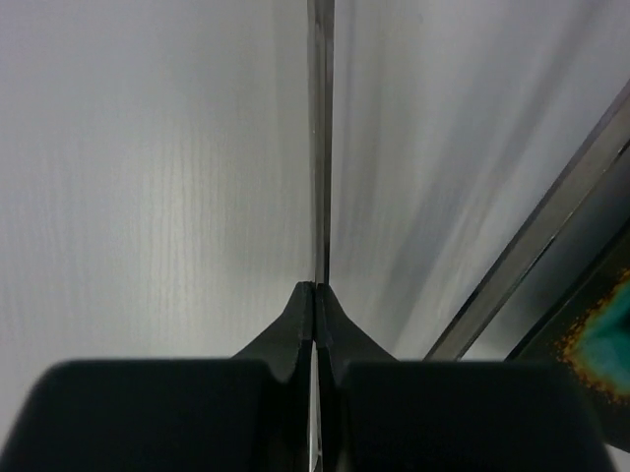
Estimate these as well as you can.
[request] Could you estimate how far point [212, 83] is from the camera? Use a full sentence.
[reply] Point [212, 83] has a depth from the camera of 13.0 cm.
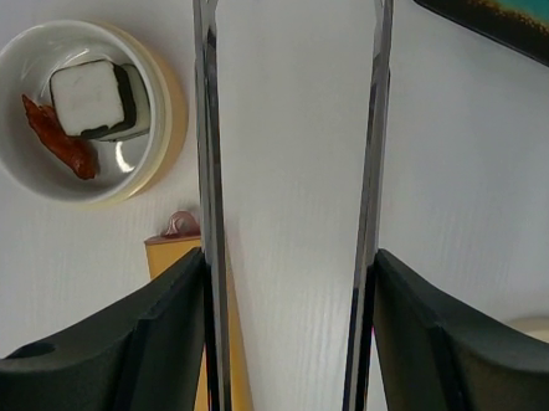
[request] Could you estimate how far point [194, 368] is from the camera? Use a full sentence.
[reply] Point [194, 368] has a depth from the camera of 12.5 cm.
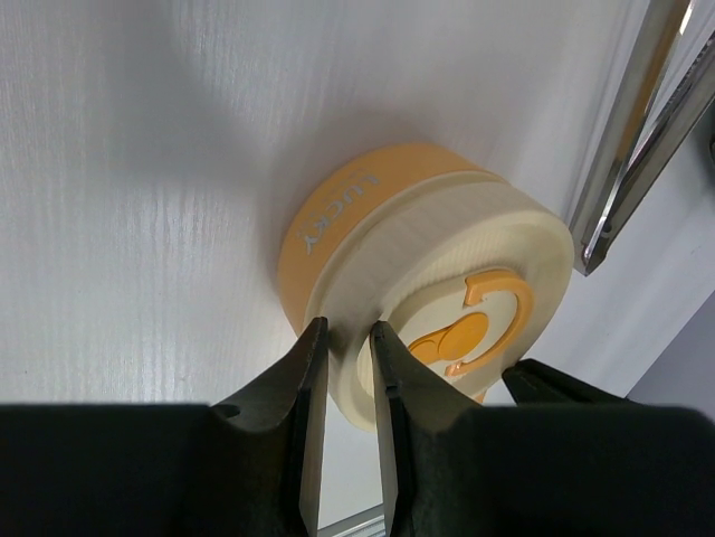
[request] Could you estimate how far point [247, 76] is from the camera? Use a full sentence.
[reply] Point [247, 76] has a depth from the camera of 14.5 cm.
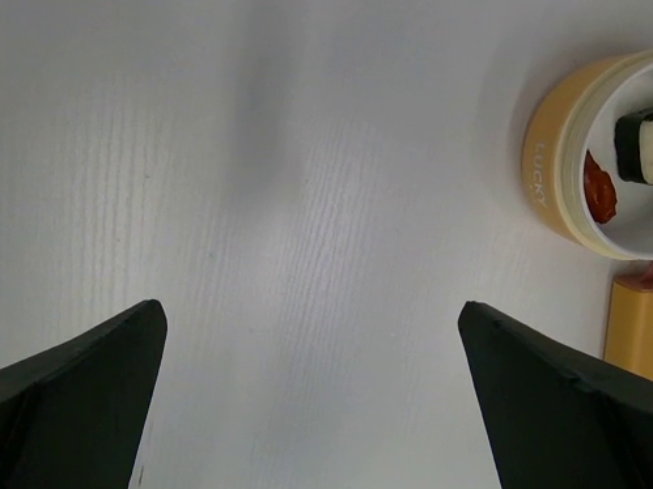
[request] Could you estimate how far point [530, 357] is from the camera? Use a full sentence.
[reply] Point [530, 357] has a depth from the camera of 10.5 cm.
